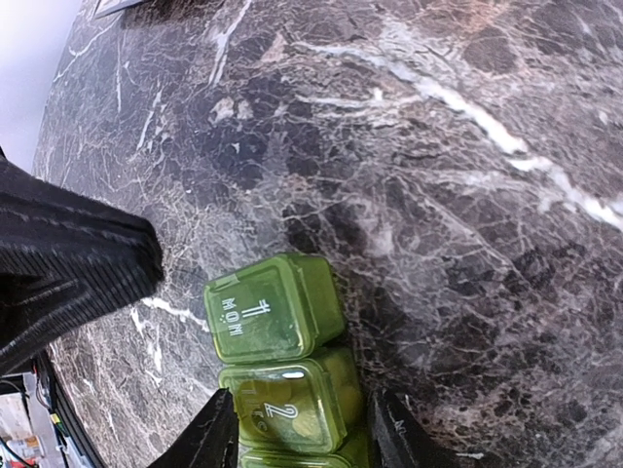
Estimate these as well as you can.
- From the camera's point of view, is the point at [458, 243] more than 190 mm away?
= No.
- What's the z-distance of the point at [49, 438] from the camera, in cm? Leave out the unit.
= 43.7
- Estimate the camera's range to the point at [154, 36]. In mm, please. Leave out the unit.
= 190
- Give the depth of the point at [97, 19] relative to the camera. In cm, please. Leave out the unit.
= 29.0
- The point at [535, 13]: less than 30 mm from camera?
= No.
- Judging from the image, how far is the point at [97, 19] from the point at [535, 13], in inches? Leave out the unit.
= 16.9
